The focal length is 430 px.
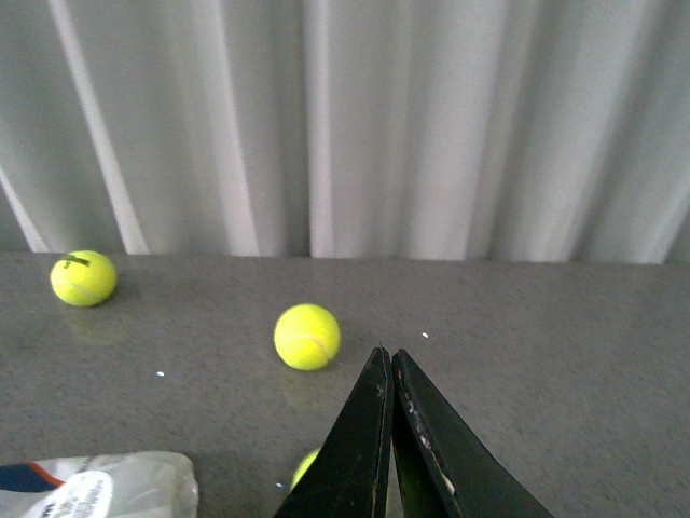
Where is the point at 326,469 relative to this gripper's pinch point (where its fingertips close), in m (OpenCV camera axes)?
(-0.011, 0.008, -0.037)

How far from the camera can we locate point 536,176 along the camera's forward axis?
59.7 centimetres

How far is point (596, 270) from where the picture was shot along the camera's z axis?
63.3cm

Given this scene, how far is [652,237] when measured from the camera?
629mm

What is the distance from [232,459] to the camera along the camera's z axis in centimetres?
36.5

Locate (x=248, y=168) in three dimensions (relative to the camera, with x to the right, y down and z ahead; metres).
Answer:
(-0.129, -0.127, 0.571)

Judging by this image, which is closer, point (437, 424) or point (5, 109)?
point (437, 424)

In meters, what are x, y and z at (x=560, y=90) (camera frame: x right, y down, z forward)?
(0.266, -0.216, 0.528)

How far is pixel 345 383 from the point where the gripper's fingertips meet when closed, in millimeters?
353

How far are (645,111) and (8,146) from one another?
32.81 inches

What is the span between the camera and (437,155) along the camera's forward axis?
1.863 feet

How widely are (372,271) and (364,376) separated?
539 mm

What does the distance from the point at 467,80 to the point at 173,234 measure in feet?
1.538

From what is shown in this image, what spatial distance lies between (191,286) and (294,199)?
0.631ft

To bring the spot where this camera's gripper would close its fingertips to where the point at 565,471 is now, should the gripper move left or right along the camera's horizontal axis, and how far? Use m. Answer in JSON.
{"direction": "right", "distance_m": 0.179}

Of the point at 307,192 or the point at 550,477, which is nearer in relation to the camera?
the point at 550,477

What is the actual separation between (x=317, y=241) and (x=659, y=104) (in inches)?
19.29

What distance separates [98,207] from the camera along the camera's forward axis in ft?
2.127

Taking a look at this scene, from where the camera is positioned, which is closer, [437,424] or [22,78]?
[437,424]

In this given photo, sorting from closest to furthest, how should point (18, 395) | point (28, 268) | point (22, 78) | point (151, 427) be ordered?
point (151, 427)
point (18, 395)
point (22, 78)
point (28, 268)

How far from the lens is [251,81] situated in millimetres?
516

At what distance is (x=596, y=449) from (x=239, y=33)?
55.6cm

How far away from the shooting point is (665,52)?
51.5 centimetres

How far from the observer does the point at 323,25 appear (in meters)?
0.463

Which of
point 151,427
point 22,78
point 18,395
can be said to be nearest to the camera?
point 151,427

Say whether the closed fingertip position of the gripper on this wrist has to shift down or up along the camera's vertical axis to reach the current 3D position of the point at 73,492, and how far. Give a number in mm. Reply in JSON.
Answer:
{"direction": "down", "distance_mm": 125}

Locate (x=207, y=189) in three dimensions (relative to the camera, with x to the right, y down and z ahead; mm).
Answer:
(-202, -109, 626)
